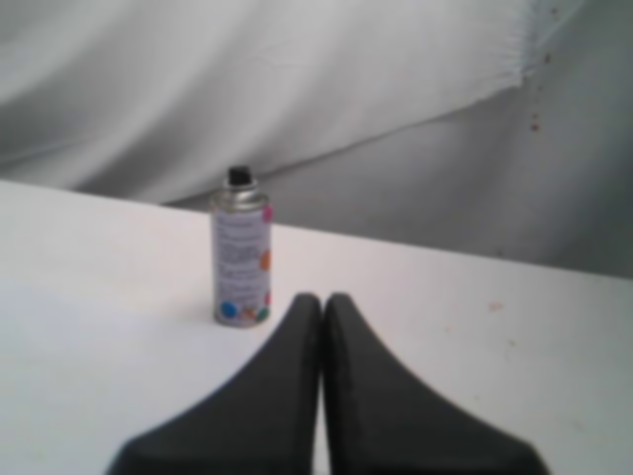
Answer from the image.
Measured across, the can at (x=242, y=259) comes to 57 mm.
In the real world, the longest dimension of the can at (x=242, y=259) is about 164 mm.
